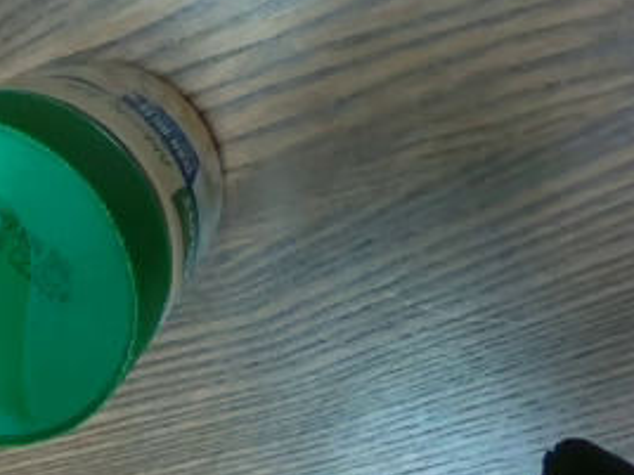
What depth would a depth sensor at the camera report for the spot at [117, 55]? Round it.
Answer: Approx. 20 cm
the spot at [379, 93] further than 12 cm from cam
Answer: Yes
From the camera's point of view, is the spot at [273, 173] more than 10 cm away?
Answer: Yes
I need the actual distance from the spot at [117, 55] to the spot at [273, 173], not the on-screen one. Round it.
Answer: Approx. 5 cm
